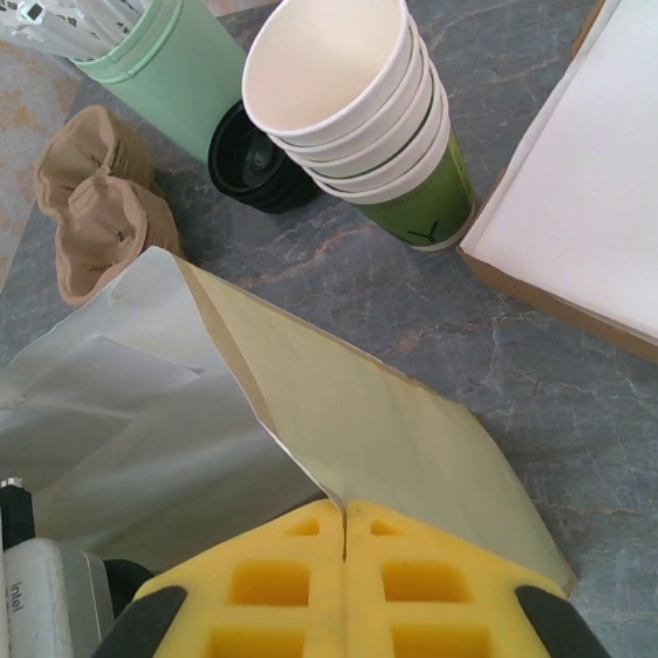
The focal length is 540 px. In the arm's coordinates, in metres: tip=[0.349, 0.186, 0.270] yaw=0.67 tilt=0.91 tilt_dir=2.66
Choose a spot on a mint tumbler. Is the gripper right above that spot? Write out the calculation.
Mint tumbler: at (185, 62)
Going straight down, the gripper lands at: (559, 521)
Gap right in the picture ≈ -0.209 m
Gap up in the picture ≈ 0.330 m
Picture right, in the arm's axes = (cos(yaw), sin(yaw)) = (cos(0.67), sin(0.67)) = (0.784, 0.621)
Picture up, in the arm's axes = (-sin(yaw), cos(yaw)) = (-0.621, 0.784)
Move = gap right × picture right + gap up × picture up = -0.209 × (0.784, 0.621) + 0.330 × (-0.621, 0.784) = (-0.369, 0.129) m
New position = tip + move = (0.349, 0.186) + (-0.369, 0.129) = (-0.020, 0.315) m
Length of the move = √((-0.369)² + 0.129²) = 0.391 m
Lined up (within 0.02 m)? 0.391 ≥ 0.02, so no
